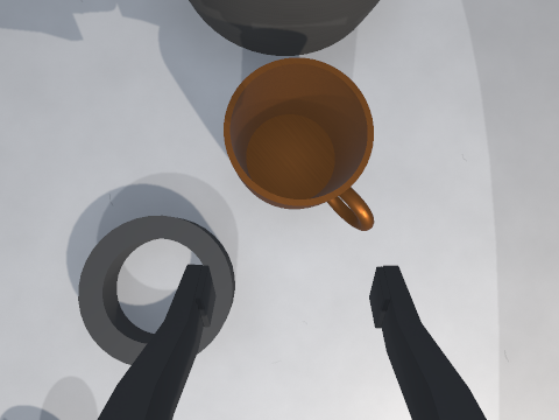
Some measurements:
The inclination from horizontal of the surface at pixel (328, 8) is 83 degrees.
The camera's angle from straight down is 5 degrees.
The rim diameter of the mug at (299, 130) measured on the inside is 8.5 centimetres.
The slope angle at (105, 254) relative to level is 0 degrees.
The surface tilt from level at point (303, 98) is 85 degrees.
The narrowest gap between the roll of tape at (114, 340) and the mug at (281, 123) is 4.5 centimetres.
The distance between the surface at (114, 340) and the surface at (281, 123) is 20.8 centimetres.
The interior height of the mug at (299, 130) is 7.6 centimetres.
